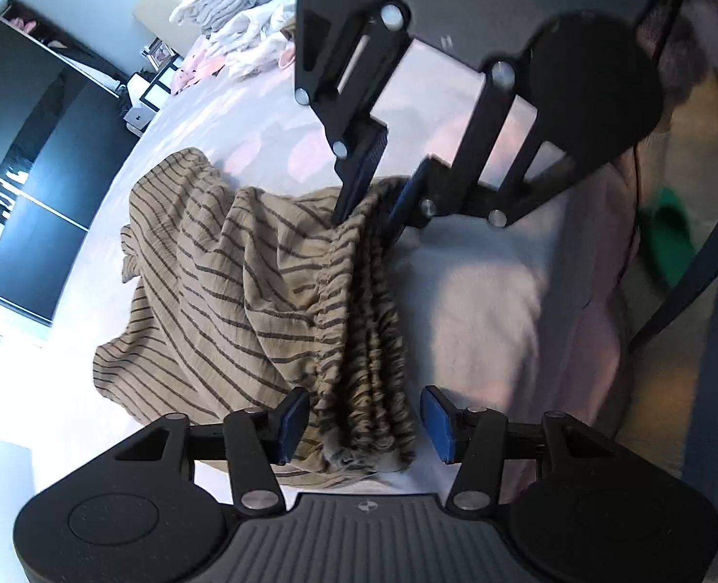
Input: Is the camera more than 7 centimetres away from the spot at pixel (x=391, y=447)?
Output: Yes
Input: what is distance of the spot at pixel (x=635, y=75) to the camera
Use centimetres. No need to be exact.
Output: 7 centimetres
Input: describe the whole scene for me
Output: A striped tan garment sits on a bed covered in a light sheet with pinkish patches, between two black grippers with blue-tinted tips. A pile of white and pink fabric is further back on the bed, and a dark glossy cabinet or panel stands to the left. The floor is visible on the right.
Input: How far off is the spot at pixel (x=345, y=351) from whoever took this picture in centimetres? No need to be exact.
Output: 15 centimetres
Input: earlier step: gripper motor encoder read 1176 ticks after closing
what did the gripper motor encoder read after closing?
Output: It read 1176 ticks.
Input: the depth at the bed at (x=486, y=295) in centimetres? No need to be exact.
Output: 16 centimetres
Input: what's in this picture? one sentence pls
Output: A tan garment with dark stripes lies bunched on a bed with a pale sheet, with black gripper fingers around its gathered edge.
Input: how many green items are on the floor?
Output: There is one green item on the floor.
